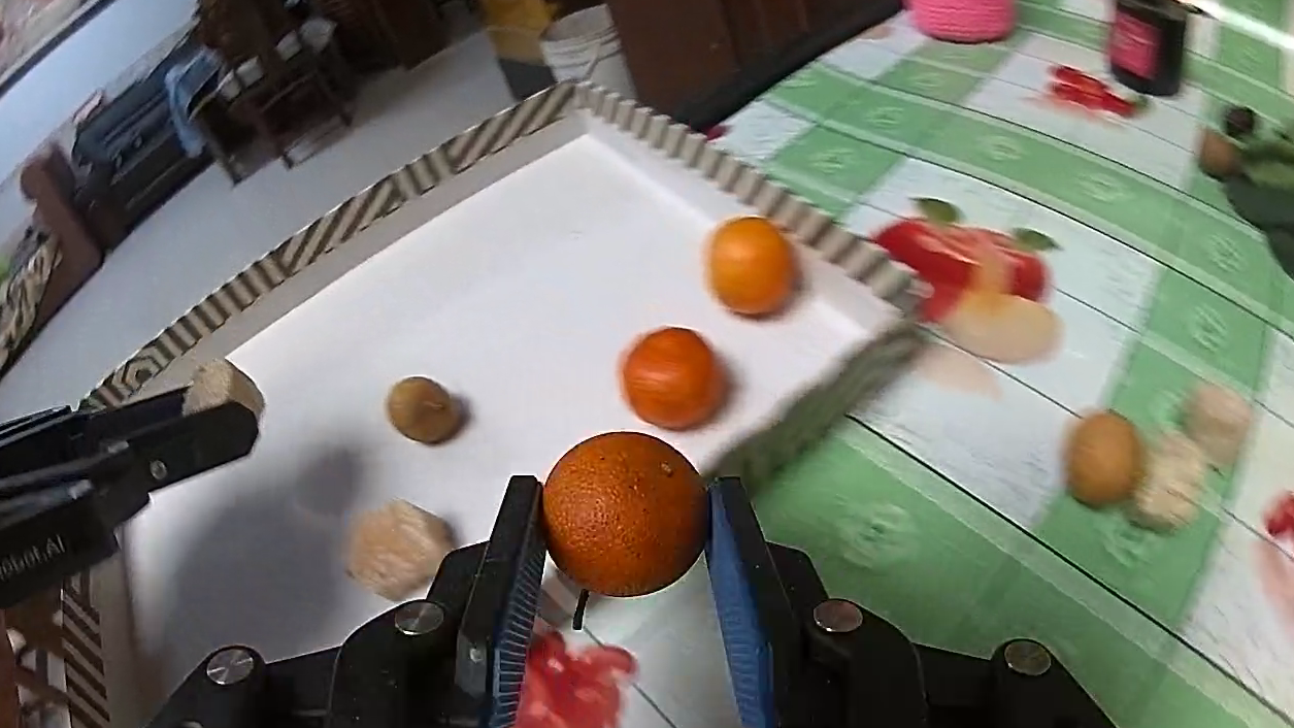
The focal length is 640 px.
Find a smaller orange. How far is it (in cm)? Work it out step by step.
Location: (749, 257)
Opposite edges: (746, 217), (757, 315)
Size in pixels = sqrt((757 - 746)^2 + (315 - 217)^2) = 99 px
Real size: about 3.5 cm
Distance = focal length * real size / size in pixels = 640 * 3.5 / 99 = 22.6 cm
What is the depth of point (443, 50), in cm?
337.2
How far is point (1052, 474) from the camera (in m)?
0.158
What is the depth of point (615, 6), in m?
1.534
